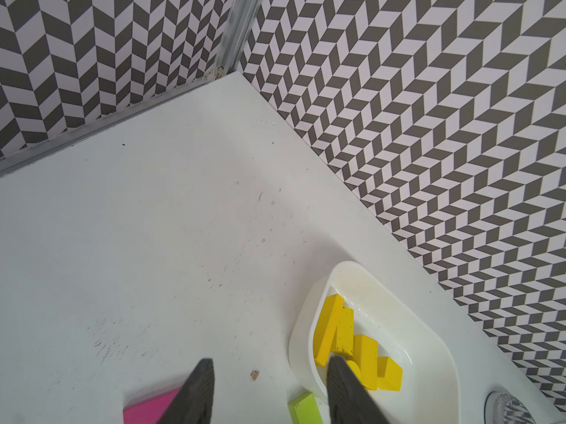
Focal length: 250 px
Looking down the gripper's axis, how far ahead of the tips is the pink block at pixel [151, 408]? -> about 67 mm
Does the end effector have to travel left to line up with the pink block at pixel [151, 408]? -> yep
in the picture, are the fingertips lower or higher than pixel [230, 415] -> higher
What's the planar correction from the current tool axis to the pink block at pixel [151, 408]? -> left by 96 mm and down by 158 mm
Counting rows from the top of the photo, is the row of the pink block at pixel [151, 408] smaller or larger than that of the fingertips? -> larger
